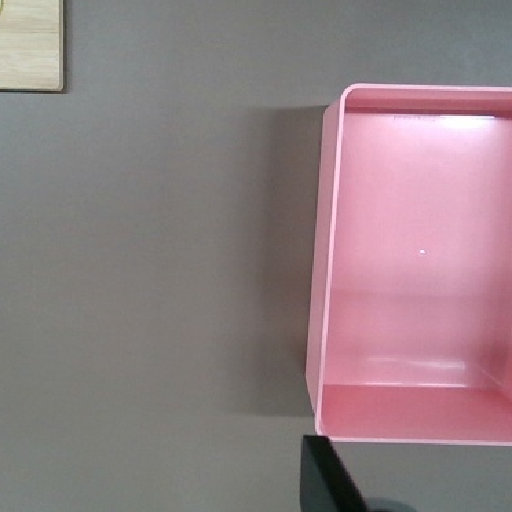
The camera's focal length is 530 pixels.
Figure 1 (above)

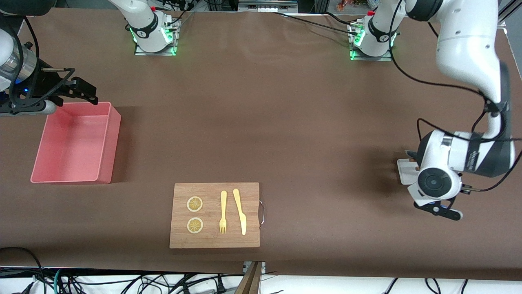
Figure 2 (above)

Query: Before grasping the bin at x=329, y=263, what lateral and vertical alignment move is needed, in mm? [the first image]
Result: 137 right; 15 up
